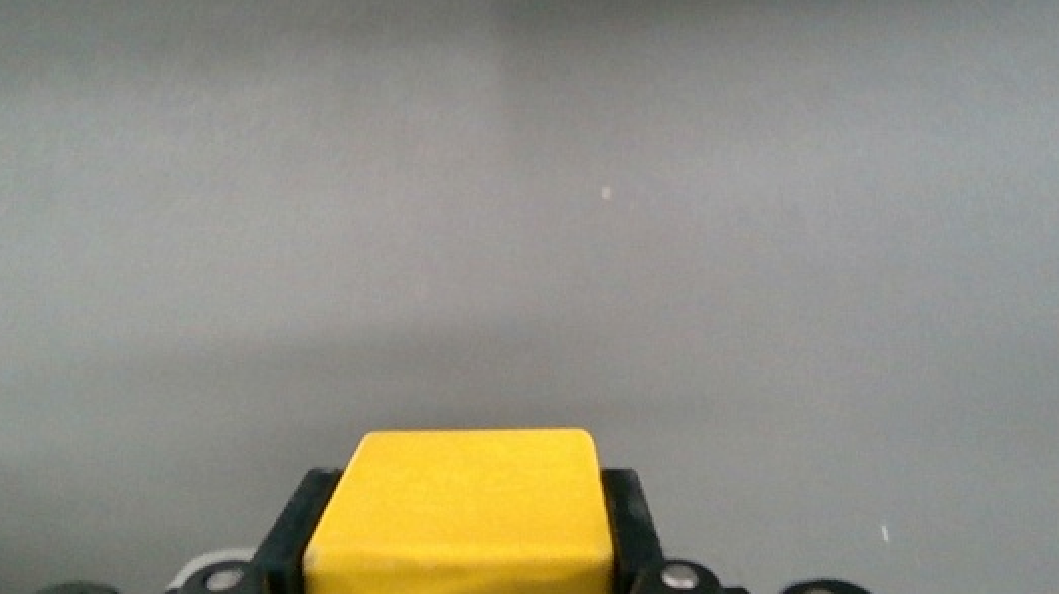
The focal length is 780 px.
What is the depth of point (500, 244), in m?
0.465
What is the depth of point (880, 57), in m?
0.422
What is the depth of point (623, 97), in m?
0.444
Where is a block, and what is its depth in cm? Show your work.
Pixel: (458, 558)
Endpoints: (307, 576), (611, 576)
Size in the image = 611 - 307 = 304 px
Actual size ≈ 4.6 cm
Depth = focal length × actual size / size in the image = 780 × 4.6 / 304 = 11.8 cm
